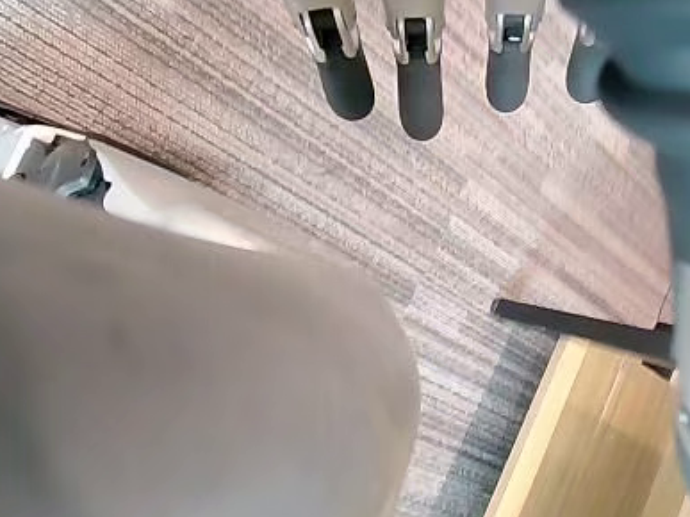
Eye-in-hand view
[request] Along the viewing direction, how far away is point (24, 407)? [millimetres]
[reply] 63mm
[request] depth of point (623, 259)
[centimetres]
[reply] 65.4cm
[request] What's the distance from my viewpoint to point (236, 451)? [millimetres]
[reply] 75mm
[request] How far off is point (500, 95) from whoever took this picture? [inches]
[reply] 6.2in
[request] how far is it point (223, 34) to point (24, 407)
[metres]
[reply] 0.453m
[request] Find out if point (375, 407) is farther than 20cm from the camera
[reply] no
